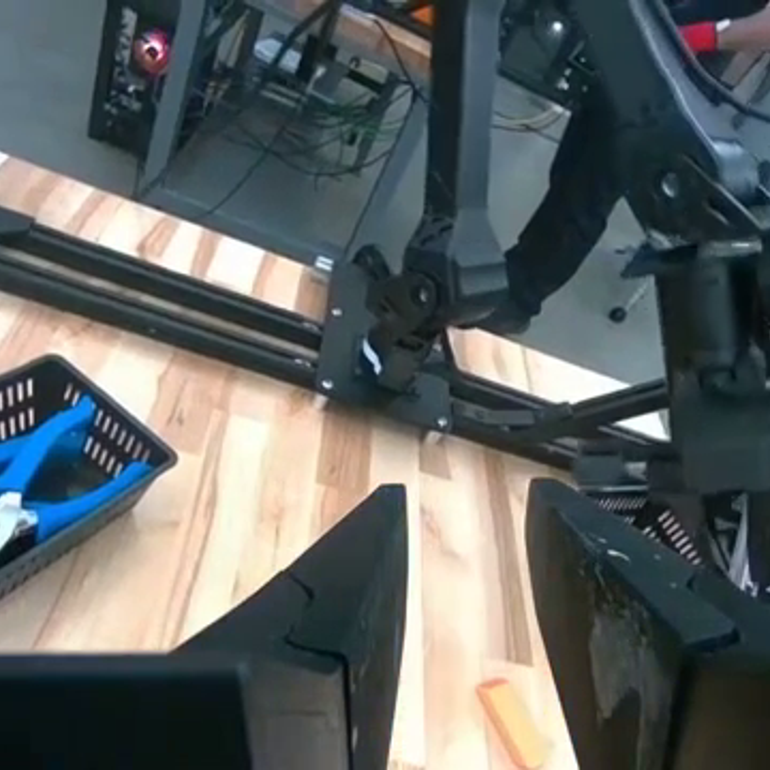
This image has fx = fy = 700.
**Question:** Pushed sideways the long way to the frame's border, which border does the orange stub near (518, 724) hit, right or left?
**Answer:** Left

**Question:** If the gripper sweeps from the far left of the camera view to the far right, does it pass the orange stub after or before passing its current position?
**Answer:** After

